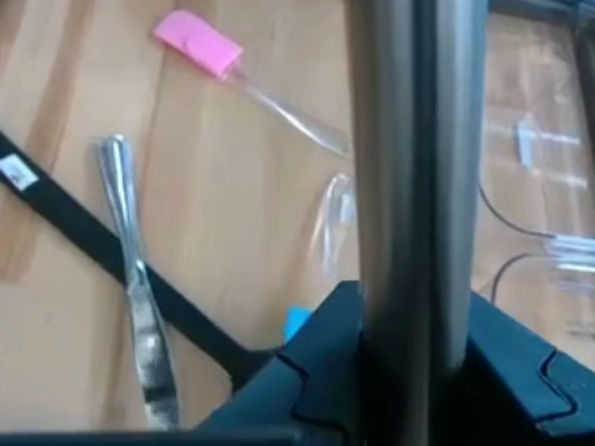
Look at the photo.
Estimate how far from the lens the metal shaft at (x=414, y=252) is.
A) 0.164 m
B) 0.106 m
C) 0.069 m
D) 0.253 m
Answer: C) 0.069 m
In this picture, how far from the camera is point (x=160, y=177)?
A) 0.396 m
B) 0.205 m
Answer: A) 0.396 m
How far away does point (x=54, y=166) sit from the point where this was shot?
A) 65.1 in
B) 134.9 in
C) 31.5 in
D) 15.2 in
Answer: D) 15.2 in
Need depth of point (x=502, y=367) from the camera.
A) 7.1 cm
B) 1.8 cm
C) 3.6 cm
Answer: A) 7.1 cm
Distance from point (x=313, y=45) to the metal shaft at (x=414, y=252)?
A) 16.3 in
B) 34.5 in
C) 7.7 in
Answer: A) 16.3 in
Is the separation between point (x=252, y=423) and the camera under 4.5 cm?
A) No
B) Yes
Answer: A) No
